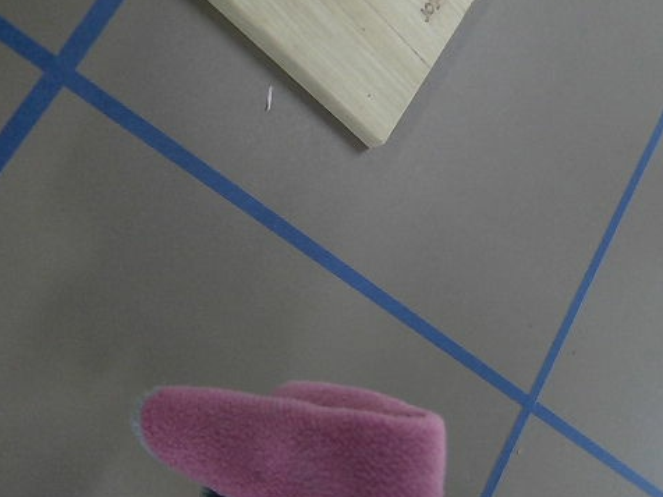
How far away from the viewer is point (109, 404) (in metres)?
0.350

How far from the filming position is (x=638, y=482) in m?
0.559

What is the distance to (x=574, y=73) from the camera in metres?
0.509

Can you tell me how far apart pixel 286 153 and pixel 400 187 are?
84 mm

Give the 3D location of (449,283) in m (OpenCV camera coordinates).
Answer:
(0.084, 0.025, 0.455)

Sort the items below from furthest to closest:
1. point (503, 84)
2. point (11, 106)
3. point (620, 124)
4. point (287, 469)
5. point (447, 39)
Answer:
point (620, 124)
point (503, 84)
point (447, 39)
point (11, 106)
point (287, 469)

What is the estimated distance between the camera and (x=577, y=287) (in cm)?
51.6

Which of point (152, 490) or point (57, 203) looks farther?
point (152, 490)

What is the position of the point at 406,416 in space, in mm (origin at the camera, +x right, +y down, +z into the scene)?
(21, 47, 178)

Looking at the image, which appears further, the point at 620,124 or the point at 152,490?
the point at 620,124

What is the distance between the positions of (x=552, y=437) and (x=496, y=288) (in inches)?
5.45

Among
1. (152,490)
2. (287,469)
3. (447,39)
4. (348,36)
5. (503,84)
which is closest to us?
(287,469)

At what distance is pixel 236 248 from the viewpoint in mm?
382

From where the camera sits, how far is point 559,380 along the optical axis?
1.670 feet

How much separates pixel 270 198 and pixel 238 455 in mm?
221

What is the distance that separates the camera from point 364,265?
0.422 metres

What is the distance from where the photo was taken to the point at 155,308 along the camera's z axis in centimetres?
36.1

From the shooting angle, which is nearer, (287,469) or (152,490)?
(287,469)

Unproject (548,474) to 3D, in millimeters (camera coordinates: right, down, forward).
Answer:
(175, 183, 505)

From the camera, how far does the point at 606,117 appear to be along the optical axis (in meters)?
0.528

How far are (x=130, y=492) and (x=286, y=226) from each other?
0.173m

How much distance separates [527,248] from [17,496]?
0.369 metres

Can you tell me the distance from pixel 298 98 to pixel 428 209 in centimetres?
11.6
